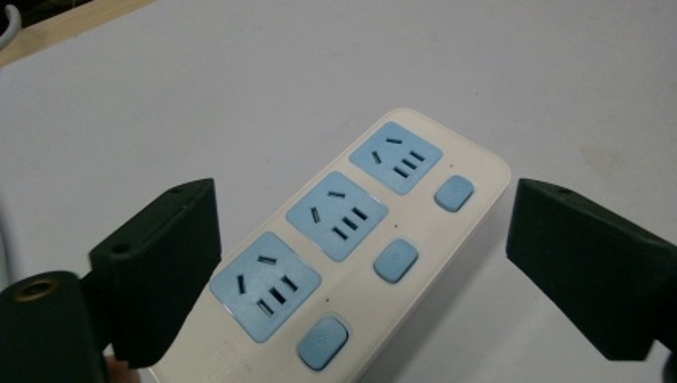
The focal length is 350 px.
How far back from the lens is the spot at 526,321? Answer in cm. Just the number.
15

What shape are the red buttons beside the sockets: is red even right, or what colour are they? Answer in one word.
Blue

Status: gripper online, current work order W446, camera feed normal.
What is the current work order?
The current work order is W446.

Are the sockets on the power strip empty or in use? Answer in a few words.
All empty

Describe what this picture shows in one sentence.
A white power strip with blue sockets and switches lies on a pale surface between the dark jaws of a gripper.

